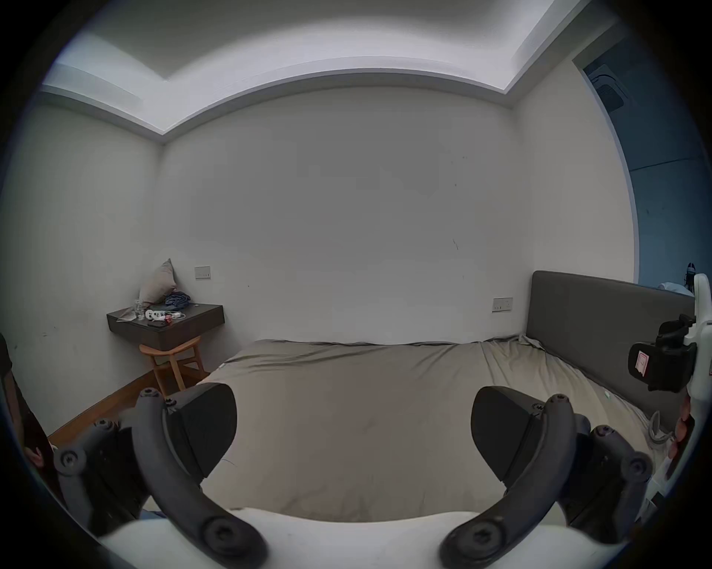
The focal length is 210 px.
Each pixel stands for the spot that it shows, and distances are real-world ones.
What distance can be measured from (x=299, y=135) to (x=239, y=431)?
165.5 centimetres

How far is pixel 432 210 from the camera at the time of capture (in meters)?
1.191

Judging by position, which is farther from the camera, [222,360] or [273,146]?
[222,360]

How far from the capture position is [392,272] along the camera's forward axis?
125.9 centimetres

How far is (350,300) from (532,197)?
5.053 feet

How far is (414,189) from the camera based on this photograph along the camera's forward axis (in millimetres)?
1181

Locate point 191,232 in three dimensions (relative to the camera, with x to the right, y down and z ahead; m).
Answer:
(-1.307, -0.424, 1.310)

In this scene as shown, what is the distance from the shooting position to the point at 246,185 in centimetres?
124.0

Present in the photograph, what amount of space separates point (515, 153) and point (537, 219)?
1.710 ft

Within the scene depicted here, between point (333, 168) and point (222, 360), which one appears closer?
point (333, 168)

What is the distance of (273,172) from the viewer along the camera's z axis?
121.9 cm

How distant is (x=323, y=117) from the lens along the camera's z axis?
1.142 m

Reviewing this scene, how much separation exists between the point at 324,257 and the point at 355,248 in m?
0.198

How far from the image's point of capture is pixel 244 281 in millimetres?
1331

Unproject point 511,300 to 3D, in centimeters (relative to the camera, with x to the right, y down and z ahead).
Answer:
(108.9, 10.5, 122.4)

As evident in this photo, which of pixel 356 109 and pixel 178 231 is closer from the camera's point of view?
pixel 356 109

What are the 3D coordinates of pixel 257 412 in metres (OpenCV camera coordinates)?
(-0.372, 0.482, 0.646)

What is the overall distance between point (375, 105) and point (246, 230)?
125.9cm

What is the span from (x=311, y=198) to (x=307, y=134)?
0.481 meters

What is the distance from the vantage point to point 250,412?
0.637 metres

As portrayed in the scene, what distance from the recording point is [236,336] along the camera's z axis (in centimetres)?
139.4
